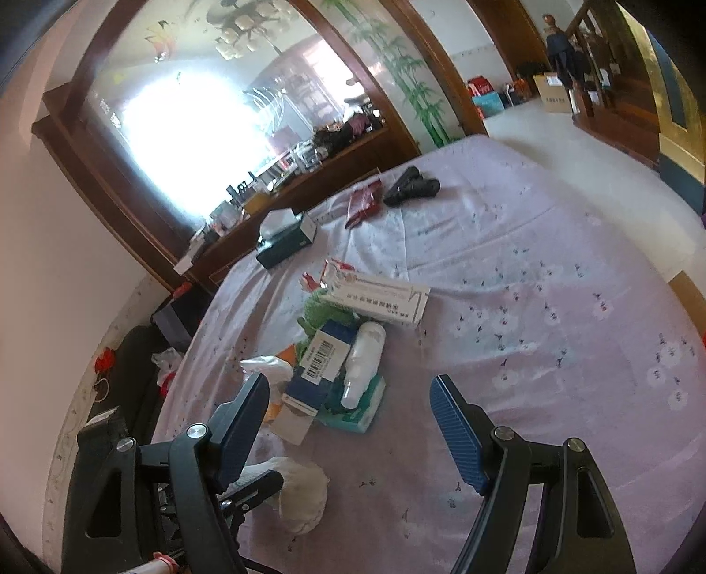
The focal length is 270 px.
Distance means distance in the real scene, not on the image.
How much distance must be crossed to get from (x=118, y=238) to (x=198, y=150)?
0.852m

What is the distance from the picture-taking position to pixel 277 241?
603 mm

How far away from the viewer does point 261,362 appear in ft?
0.789

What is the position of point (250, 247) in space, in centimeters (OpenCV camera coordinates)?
(-39.9, -23.6, 105.0)

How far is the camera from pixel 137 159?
1093mm

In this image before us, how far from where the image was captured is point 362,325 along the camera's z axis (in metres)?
0.284

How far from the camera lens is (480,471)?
0.061m

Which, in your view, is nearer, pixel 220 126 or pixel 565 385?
pixel 565 385

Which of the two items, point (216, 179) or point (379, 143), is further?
point (216, 179)

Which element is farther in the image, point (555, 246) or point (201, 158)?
point (201, 158)

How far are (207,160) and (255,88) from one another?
31.84 inches

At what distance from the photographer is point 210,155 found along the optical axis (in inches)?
61.88

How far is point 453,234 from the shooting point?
0.338 metres

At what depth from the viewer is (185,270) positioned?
1170 millimetres

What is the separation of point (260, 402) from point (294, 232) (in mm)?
531

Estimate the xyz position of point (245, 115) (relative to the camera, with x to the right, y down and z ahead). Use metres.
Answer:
(-0.834, -1.541, 1.703)

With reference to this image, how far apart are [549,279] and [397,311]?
0.161 m
